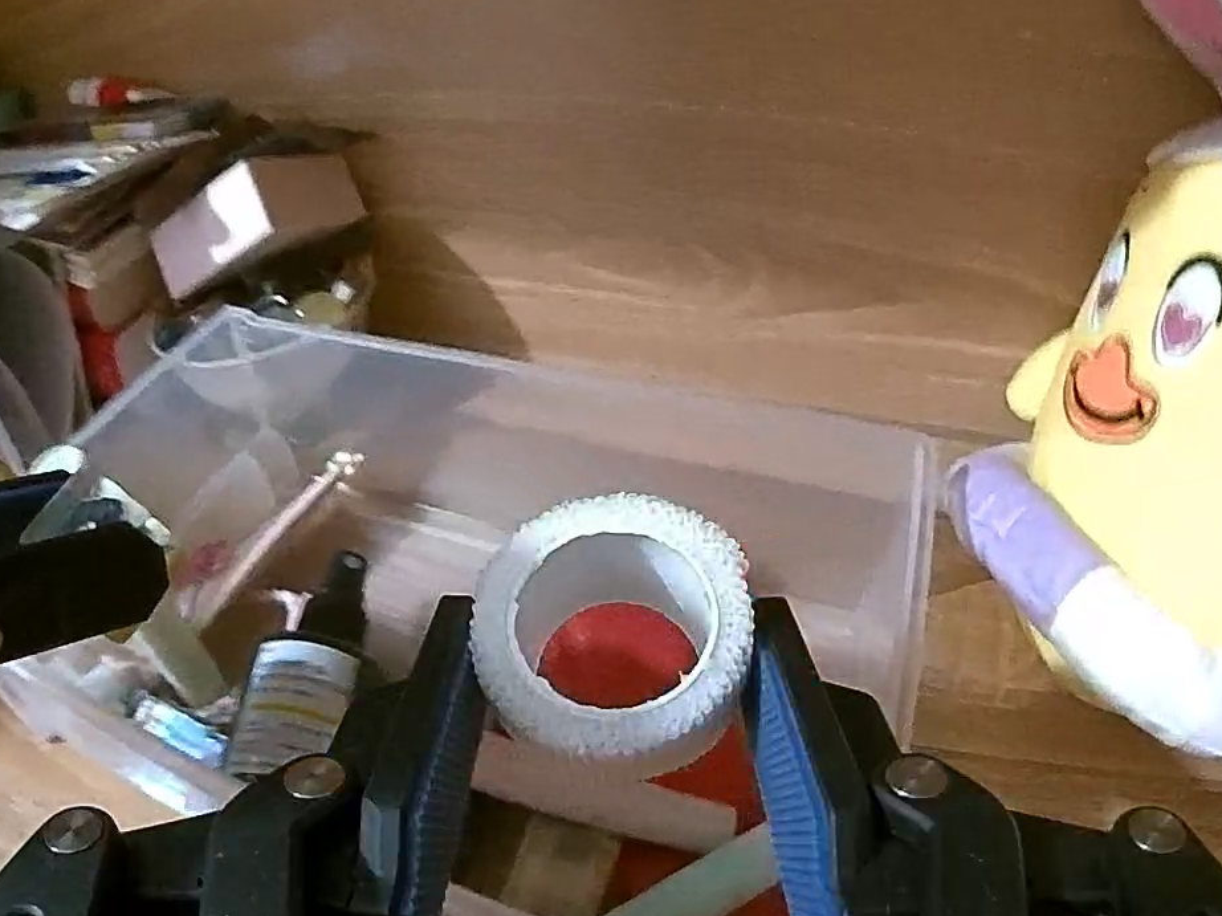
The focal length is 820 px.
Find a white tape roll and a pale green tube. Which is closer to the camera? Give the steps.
White tape roll: at (638, 549), depth: about 11.7 cm
Pale green tube: at (734, 872), depth: about 17.1 cm
Depths: 11.7 < 17.1
Closer to the camera: white tape roll
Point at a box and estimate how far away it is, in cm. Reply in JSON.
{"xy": [263, 208], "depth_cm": 30.0}
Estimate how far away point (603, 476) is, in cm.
26.8
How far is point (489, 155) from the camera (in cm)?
33.4
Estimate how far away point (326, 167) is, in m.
0.344
